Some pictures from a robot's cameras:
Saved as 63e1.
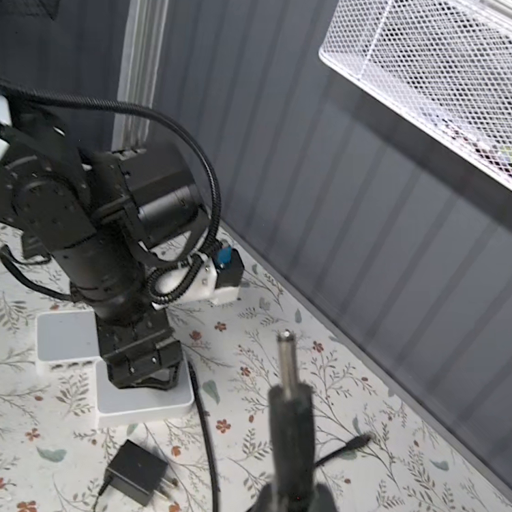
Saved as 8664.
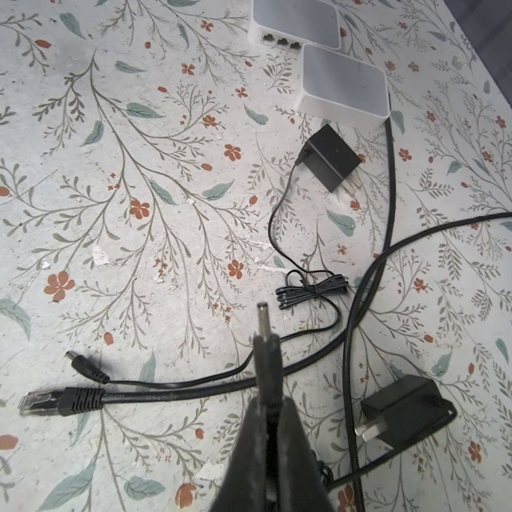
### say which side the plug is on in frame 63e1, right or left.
left

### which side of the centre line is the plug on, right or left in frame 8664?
right

